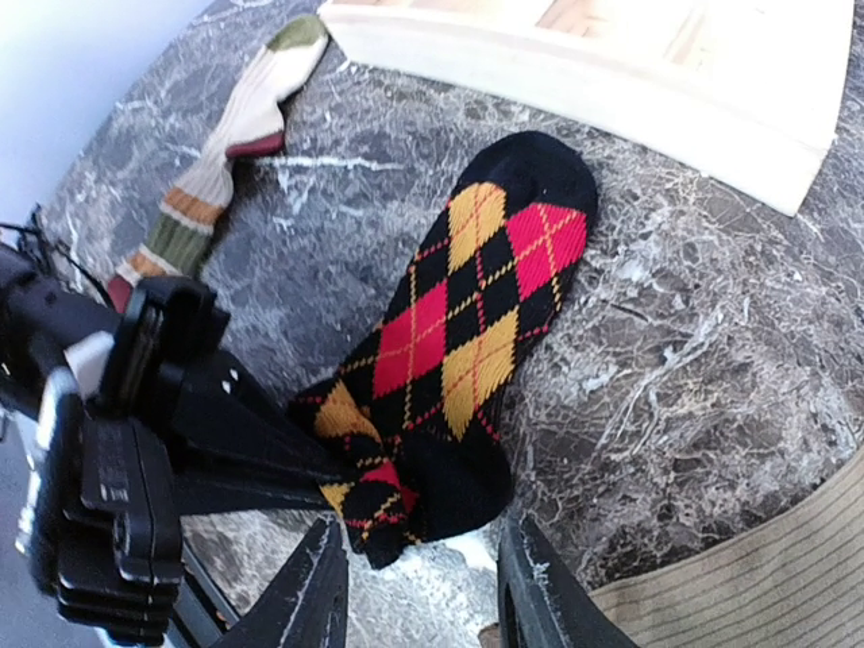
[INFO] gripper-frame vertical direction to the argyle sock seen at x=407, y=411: down
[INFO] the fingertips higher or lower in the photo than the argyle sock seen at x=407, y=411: lower
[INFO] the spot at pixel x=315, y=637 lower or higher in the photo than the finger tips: lower
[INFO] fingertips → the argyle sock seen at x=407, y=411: 0.10 m
